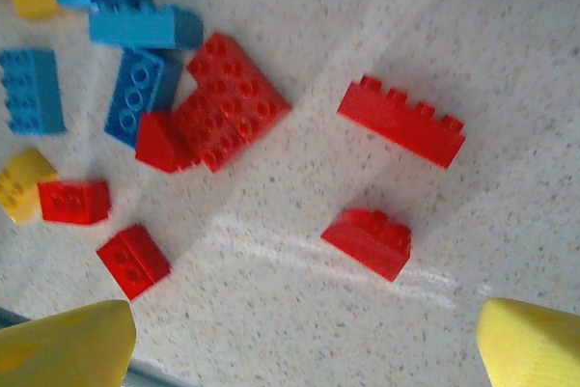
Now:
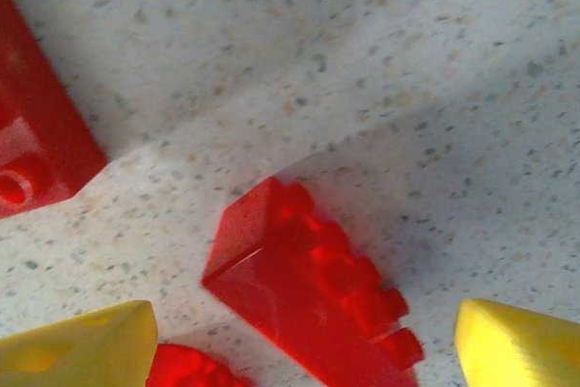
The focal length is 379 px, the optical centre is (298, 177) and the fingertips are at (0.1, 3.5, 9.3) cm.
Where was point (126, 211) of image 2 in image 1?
[305, 132]
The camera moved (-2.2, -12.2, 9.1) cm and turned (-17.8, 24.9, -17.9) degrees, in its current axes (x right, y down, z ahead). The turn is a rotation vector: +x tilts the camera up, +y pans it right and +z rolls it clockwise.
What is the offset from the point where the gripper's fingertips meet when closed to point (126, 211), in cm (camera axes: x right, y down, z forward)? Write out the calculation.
Match in image 1: (305, 132)
Lens distortion: small
Corrected for the turn = (305, 132) rotated by (17.8, -24.9, 17.9) degrees = (162, -30)
Parallax in y = -30 - 211 = -241 px
Pixels from centre = -30 - 177 = -207 px
Depth = (focal length · move down - pixels from centre · move ahead) / parallax = (379 · (-12.2) - (-207) · 9.1) / (-241) = (-4623.8 - (-1883.7)) / (-241) = -2740.1 / (-241) = 11.4 cm
Right of the camera = (x - centre x) · depth / focal length = (126 - 298) · 11.4 / 379 = -5.2 cm
Down from the camera = (y - centre y) · depth / focal length = (211 - 177) · 11.4 / 379 = 1.0 cm
From the fingertips = (right, down, depth) - fingertips = (-5.2, 1.0, 11.4) - (0.1, 3.5, 9.3) = (-5.3, -2.5, 2.1) cm
Between the fingers? no
